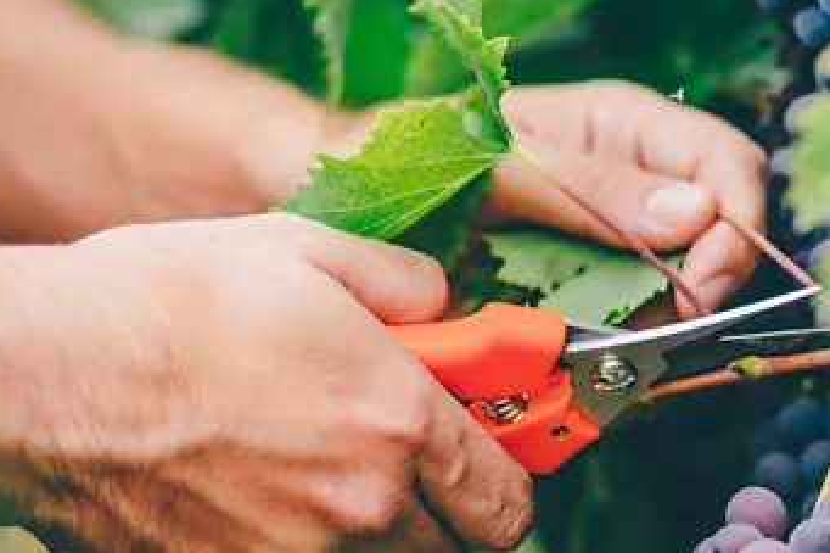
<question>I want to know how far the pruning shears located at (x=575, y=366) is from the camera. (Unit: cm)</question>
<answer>51.5 cm</answer>
